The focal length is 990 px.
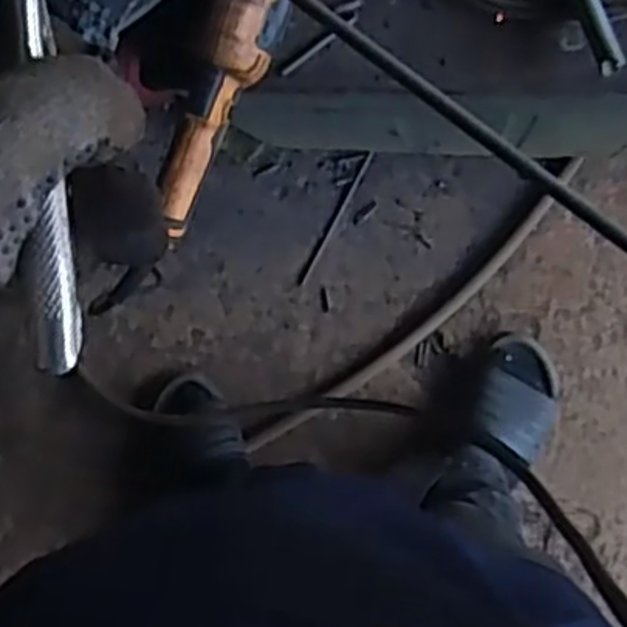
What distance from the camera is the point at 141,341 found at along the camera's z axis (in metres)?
1.26

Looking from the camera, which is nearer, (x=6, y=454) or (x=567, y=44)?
(x=567, y=44)

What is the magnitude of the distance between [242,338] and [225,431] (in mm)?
116

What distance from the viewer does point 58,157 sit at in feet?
0.88

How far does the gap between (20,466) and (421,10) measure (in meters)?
0.81

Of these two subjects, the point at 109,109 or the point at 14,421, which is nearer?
the point at 109,109

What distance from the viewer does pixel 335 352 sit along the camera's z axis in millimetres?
1237

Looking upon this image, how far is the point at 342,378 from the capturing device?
4.055 feet

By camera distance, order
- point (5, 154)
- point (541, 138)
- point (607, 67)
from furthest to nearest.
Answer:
point (541, 138) > point (607, 67) > point (5, 154)

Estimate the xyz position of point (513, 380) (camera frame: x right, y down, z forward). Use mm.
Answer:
(237, 79, 1171)

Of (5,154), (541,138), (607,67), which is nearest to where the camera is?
(5,154)

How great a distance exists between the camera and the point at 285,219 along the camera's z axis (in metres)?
1.25

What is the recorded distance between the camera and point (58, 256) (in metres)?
0.28

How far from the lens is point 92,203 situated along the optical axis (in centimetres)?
33.4

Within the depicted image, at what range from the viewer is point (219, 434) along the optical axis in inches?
48.23

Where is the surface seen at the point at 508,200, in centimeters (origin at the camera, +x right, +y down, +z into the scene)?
(24.3, -14.1, 121.6)

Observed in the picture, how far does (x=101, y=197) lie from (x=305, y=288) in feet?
3.00

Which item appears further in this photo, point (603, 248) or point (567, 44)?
point (603, 248)

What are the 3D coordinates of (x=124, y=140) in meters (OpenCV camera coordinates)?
(-0.056, -0.051, 0.291)

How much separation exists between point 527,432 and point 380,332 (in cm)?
21.6

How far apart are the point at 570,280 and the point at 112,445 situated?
1.925 feet

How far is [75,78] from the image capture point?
27.0cm

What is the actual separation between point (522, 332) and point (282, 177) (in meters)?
0.36
